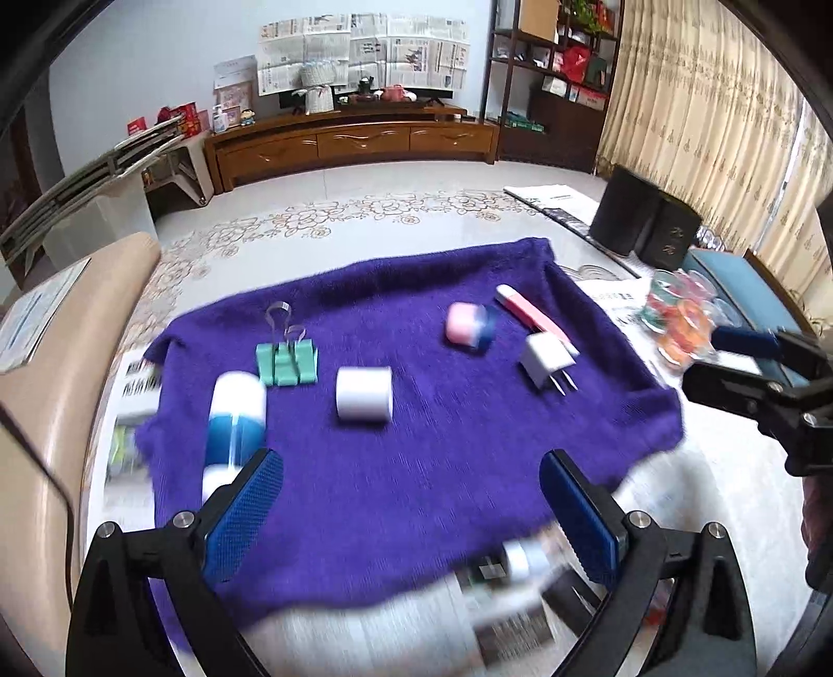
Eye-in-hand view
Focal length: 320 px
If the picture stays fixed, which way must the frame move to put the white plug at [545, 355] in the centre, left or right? Right.
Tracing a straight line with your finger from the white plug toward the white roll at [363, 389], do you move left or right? Left.
